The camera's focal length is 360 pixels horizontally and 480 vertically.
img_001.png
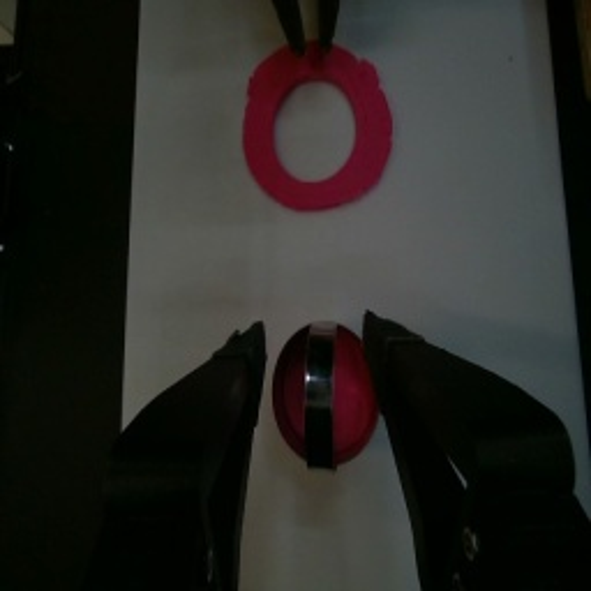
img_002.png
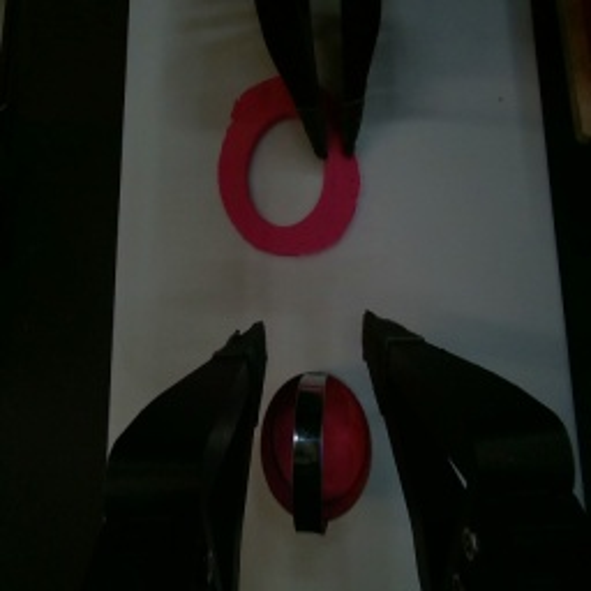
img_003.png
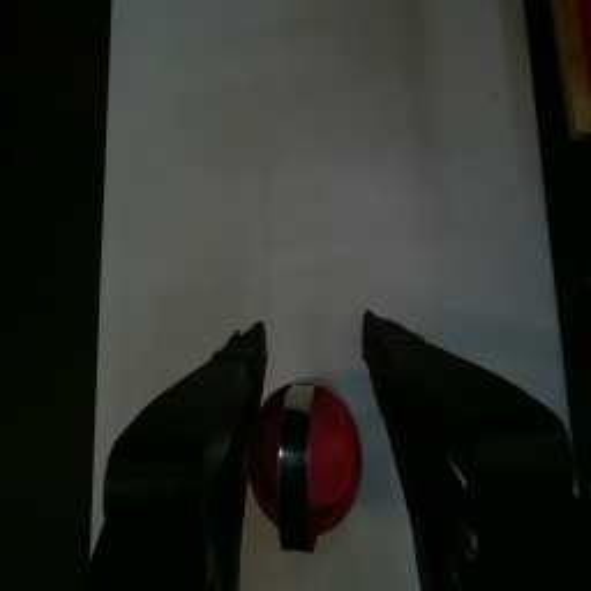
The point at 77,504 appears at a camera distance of 20.3 cm.
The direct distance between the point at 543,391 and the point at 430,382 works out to 12.8 cm.
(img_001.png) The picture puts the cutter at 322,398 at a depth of 12.3 cm.
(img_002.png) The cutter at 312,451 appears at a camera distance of 11.6 cm.
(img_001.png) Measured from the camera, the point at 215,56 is 25.0 cm away.
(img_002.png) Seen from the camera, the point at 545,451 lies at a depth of 7.0 cm.
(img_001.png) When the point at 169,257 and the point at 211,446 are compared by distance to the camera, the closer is the point at 211,446.
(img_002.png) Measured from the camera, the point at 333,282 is 20.6 cm away.
